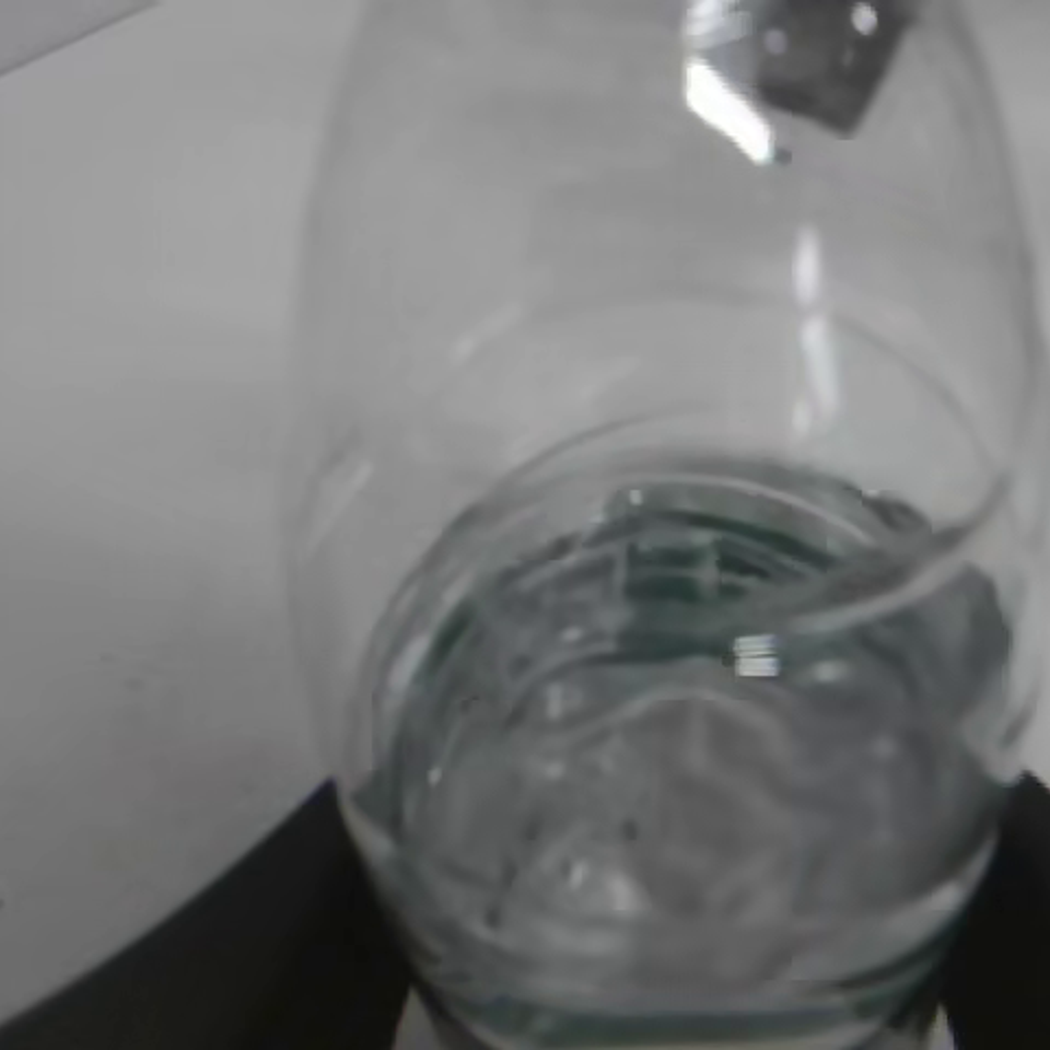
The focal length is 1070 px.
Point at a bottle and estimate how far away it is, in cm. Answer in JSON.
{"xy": [591, 370], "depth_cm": 29.3}
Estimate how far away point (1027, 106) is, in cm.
43.6
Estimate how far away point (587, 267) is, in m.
0.33
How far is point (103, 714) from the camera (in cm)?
20.6
